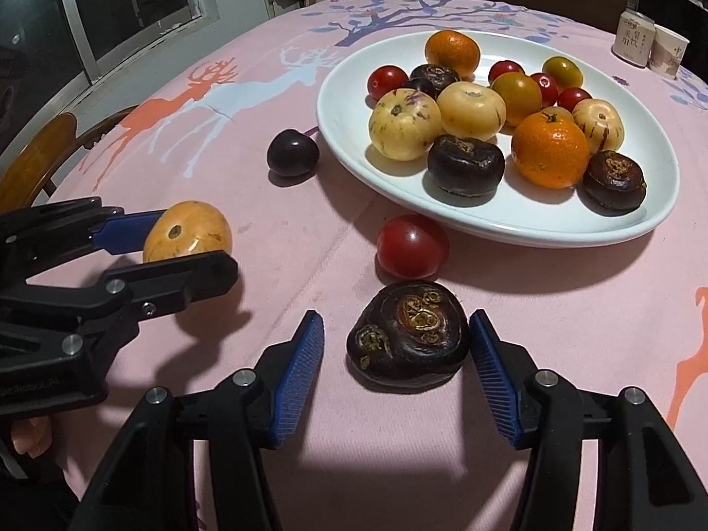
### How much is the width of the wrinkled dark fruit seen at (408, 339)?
1.7 inches

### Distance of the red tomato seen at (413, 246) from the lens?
5.2 inches

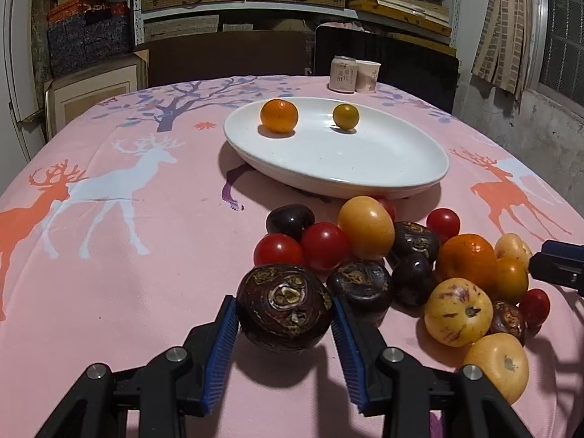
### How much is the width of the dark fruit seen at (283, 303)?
1.6 inches

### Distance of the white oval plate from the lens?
12.0 inches

